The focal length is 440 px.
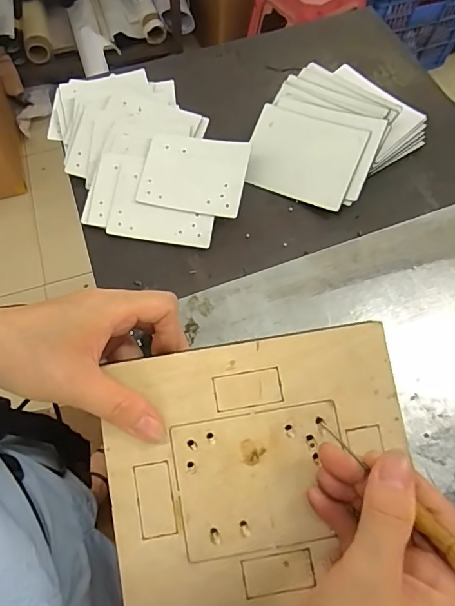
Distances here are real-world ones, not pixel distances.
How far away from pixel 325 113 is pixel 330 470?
0.337 m

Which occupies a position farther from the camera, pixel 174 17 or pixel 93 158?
pixel 174 17

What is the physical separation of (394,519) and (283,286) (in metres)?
0.188

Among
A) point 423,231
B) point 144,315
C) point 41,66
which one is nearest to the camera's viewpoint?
point 144,315

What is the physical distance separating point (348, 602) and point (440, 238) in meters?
0.292

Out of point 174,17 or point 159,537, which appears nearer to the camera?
point 159,537

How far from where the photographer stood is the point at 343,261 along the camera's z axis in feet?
1.272

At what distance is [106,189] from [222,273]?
0.142 meters

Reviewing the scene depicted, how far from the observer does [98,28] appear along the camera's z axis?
5.179 feet

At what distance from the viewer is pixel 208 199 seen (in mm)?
415

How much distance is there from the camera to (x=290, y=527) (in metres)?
0.282

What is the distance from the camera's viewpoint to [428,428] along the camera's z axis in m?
0.341

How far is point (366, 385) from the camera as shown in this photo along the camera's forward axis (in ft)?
0.949

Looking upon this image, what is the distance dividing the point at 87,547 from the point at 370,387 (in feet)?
0.820

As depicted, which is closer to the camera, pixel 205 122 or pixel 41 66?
pixel 205 122

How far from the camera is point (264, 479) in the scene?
0.281m

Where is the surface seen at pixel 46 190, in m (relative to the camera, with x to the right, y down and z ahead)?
(-0.732, -0.457, 1.699)

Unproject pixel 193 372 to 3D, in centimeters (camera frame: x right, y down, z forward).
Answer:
(-2.2, 4.1, 27.6)

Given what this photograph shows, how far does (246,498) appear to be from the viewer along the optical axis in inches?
11.01

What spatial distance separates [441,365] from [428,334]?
0.077ft

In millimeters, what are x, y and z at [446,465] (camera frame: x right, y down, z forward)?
(147, 108, 333)

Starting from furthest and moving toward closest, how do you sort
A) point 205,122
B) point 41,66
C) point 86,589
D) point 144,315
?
point 41,66 > point 205,122 > point 86,589 > point 144,315

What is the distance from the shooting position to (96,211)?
416mm
